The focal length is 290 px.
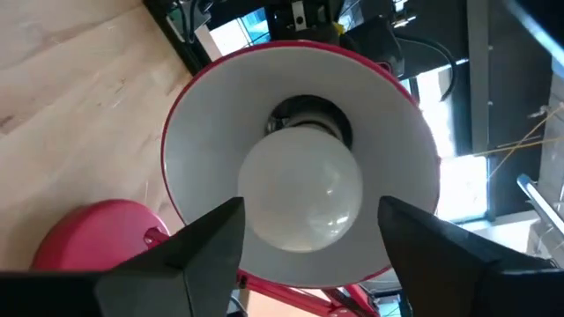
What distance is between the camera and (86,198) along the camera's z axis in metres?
0.304

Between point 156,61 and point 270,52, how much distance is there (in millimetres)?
449

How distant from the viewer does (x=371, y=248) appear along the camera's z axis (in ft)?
0.491

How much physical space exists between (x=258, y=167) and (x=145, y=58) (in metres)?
0.426

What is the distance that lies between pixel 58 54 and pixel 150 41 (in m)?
0.181

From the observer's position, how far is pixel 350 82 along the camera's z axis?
123mm

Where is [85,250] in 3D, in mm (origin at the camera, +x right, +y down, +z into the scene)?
(-186, 84, 260)

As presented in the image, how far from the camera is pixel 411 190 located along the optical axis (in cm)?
13.8

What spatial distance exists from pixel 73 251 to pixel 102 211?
49 millimetres

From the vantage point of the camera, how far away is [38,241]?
0.826 feet

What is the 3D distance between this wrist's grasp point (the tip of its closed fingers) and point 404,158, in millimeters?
57

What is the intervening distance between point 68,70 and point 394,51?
37.4cm

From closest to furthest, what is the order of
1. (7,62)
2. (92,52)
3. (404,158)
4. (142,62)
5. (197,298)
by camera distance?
(197,298), (404,158), (7,62), (92,52), (142,62)

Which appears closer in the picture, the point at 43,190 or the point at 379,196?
the point at 379,196

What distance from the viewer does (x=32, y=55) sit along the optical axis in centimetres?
29.5

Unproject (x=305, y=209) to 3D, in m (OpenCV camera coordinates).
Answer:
(0.009, 0.023, 0.131)

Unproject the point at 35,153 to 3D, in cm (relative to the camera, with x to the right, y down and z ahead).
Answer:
(-24.1, -0.5, 27.0)

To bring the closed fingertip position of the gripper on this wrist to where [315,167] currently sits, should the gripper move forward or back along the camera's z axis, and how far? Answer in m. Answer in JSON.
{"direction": "forward", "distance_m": 0.023}

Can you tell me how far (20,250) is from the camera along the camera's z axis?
23.9 cm

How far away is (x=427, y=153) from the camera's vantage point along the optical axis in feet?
0.404

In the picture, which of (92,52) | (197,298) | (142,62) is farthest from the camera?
(142,62)

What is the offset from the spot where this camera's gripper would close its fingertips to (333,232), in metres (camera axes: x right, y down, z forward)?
(0.012, 0.015, 0.022)

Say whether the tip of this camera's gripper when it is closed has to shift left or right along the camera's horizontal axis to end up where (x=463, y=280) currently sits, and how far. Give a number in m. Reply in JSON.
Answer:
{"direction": "right", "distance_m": 0.028}

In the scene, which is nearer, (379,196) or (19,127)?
(379,196)

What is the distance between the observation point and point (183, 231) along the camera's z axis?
0.075 meters

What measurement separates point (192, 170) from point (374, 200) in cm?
10.0

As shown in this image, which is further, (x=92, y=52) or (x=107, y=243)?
(x=92, y=52)
